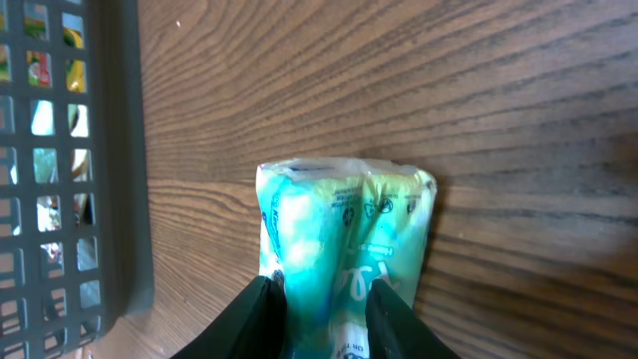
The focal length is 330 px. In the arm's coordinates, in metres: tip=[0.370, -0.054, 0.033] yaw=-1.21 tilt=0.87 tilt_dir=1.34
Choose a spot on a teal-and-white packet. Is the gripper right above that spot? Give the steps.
Teal-and-white packet: pixel (343, 224)
Spot straight below the gripper: (316, 294)
Gap right in the picture ≈ 0.014 m
Gap up in the picture ≈ 0.023 m
Picture right, in the arm's axes = (cos(yaw), sin(yaw)) = (cos(-1.21), sin(-1.21)) = (0.353, -0.936)
Picture up, in the arm's axes = (-sin(yaw), cos(yaw)) = (0.936, 0.353)
Move = gap right × picture right + gap up × picture up = 0.014 × (0.353, -0.936) + 0.023 × (0.936, 0.353) = (0.026, -0.005) m
Goal = tip + move = (0.370, -0.054) + (0.026, -0.005) = (0.396, -0.059) m
Length of the move = √(0.026² + (-0.005)²) = 0.026 m
Lined up (within 0.02 m)? 0.026 ≥ 0.02, so no
